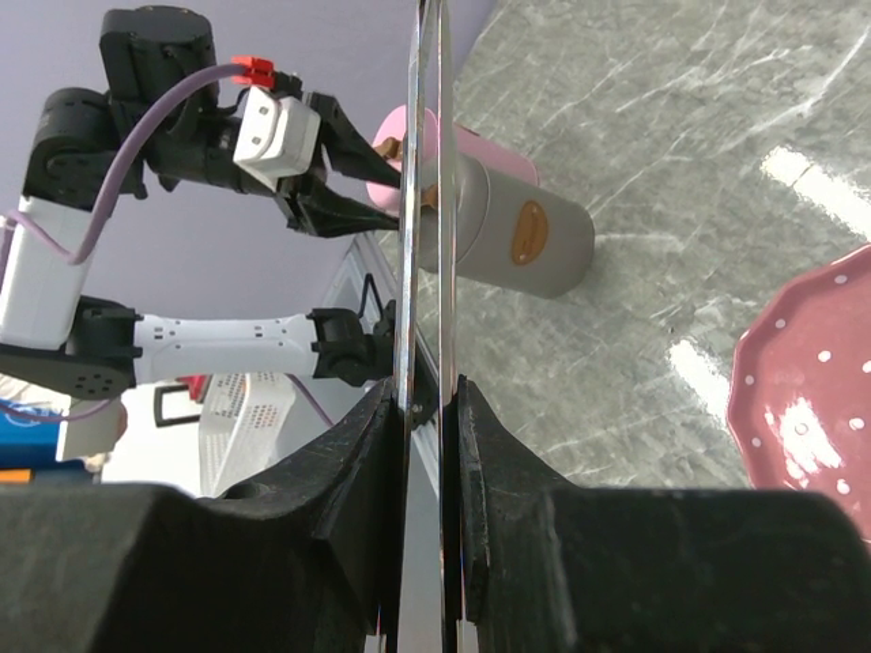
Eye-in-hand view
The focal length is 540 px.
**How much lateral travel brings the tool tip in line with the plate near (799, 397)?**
right by 24.1 centimeters

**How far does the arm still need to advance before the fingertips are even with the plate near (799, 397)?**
10.9 centimeters

